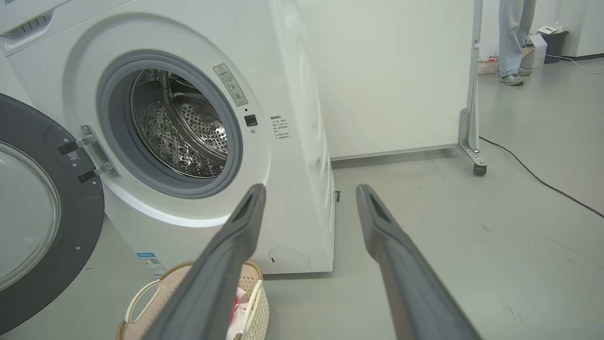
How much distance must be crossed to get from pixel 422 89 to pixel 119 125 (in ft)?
3.218

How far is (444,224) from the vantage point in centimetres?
71.8

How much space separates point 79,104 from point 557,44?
327.2 cm

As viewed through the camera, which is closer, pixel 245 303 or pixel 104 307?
pixel 245 303

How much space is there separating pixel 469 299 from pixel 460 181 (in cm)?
49.9

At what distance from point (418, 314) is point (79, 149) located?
65.8cm

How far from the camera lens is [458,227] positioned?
698 millimetres

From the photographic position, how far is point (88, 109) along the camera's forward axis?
47.8 cm

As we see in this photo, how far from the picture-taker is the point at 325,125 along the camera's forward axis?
3.394ft

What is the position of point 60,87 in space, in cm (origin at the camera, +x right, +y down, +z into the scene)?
(-48.8, -16.7, 44.4)

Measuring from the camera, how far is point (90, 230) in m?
0.491

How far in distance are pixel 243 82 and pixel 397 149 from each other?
2.741 ft

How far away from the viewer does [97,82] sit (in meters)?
0.445

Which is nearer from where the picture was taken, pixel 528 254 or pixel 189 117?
pixel 528 254

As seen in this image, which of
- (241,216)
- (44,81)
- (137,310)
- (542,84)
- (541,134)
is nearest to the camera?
(241,216)

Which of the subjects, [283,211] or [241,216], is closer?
[241,216]

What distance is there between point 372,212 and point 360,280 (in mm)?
596

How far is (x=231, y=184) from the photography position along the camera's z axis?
1.726 ft

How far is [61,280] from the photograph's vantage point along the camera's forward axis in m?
0.441

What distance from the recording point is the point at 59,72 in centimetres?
42.8

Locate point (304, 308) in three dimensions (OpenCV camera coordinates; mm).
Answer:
(7, 340, 568)

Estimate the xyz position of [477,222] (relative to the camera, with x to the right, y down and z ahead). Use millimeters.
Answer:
(535, 160, 698)

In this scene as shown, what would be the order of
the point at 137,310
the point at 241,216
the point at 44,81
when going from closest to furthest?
the point at 241,216, the point at 44,81, the point at 137,310
